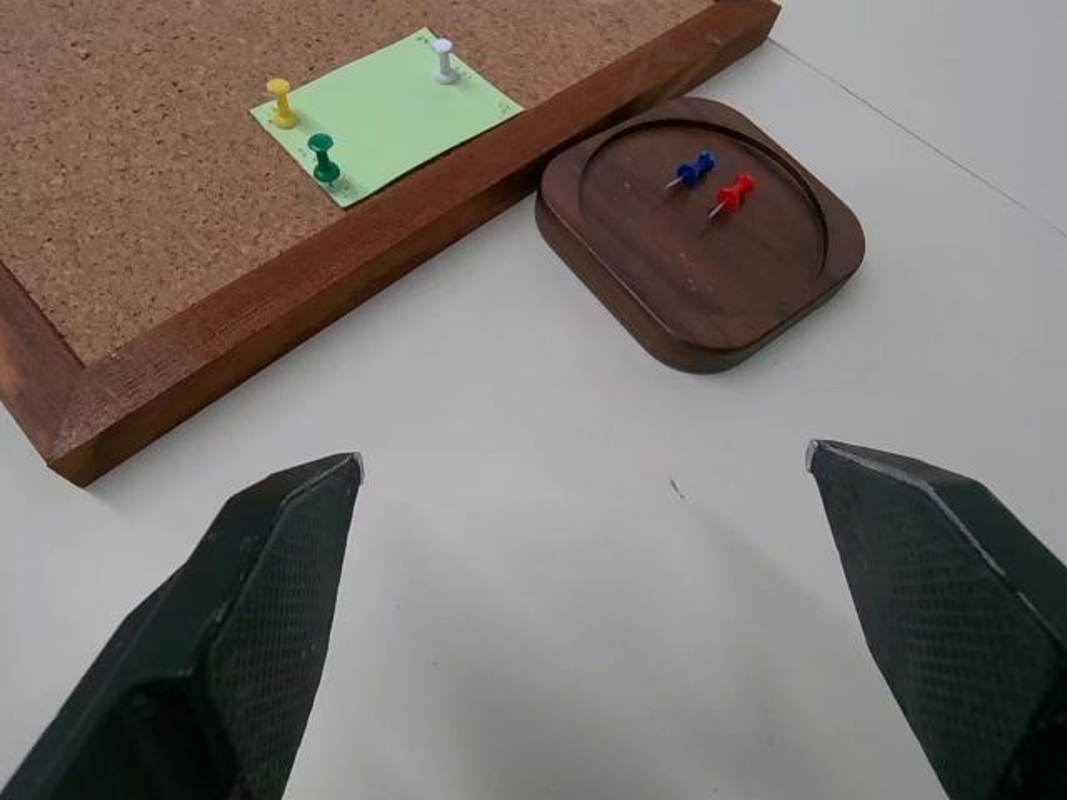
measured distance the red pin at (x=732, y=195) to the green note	0.114 meters
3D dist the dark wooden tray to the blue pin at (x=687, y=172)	0.053 meters
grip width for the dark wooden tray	0.088 meters
